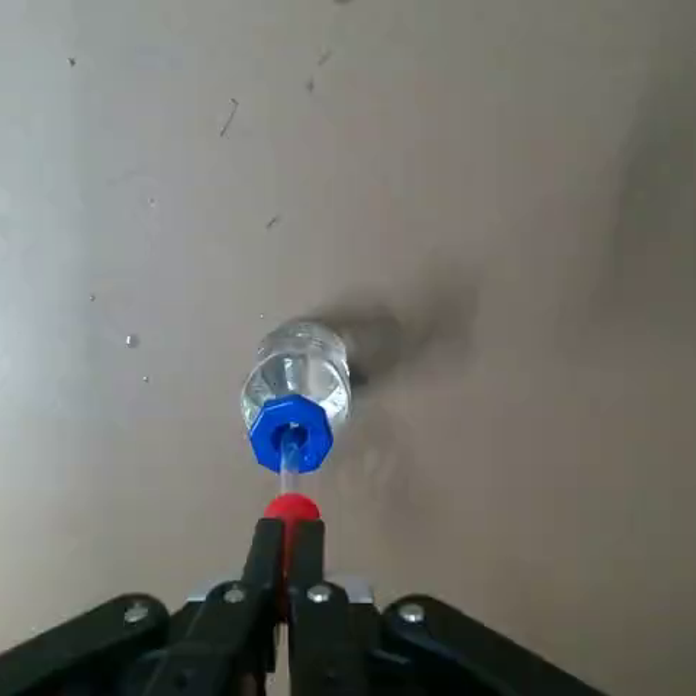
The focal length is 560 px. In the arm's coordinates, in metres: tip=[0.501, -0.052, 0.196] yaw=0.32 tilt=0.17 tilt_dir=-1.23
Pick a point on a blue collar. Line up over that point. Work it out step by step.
Blue collar: at (292, 428)
Spot straight below the gripper: (303, 418)
Error right in the picture: about -0.005 m
Error up in the picture: about -0.006 m
Picture right, in the arm's axes = (cos(yaw), sin(yaw)) = (cos(0.32), sin(0.32)) = (0.949, 0.315)
Picture up, in the arm's axes = (-sin(yaw), cos(yaw)) = (-0.315, 0.949)
Move = error right * picture right + error up * picture up = -0.005 * (0.949, 0.315) + (-0.006) * (-0.315, 0.949) = (-0.003, -0.007) m
Goal = tip + move = (0.501, -0.052) + (-0.003, -0.007) = (0.498, -0.059) m
Distance to move = sqrt((-0.003)^2 + (-0.007)^2) = 0.008 m
Lined up before moving (within 0.02 m)? 0.008 < 0.02, so yes
